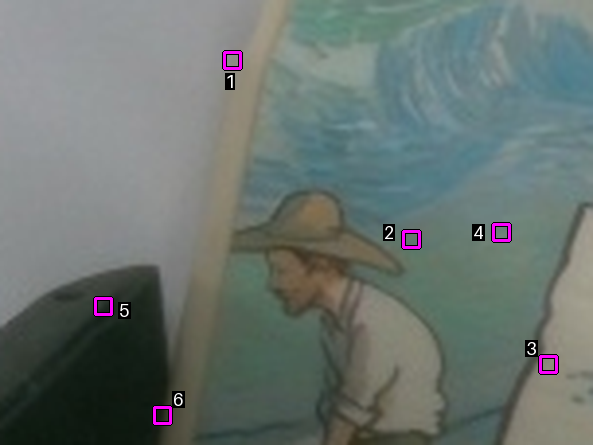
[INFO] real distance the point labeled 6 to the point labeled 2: 32 millimeters
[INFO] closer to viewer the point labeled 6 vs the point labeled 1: the point labeled 6
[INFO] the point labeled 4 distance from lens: 91 millimeters
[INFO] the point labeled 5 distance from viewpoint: 78 millimeters
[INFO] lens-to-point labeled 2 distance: 93 millimeters
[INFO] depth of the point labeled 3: 88 millimeters
